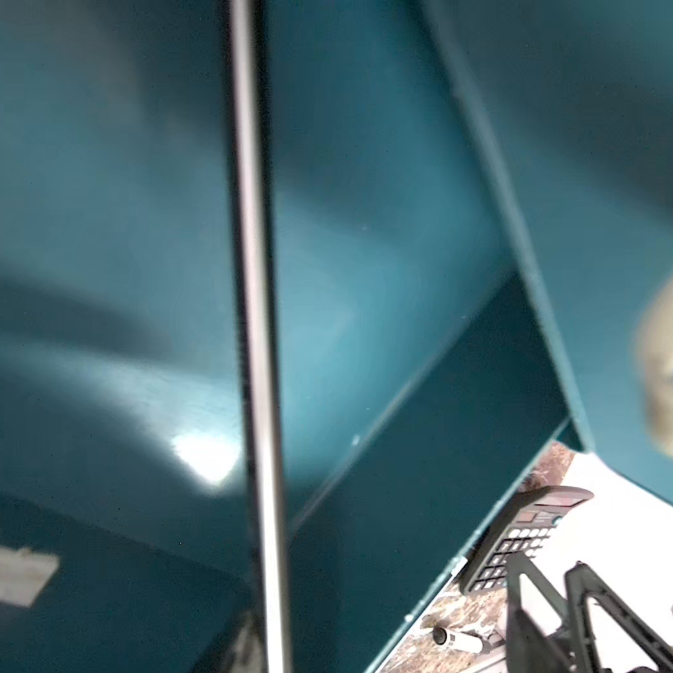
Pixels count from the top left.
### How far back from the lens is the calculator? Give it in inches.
It's 17.1 inches away.

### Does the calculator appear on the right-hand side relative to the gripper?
yes

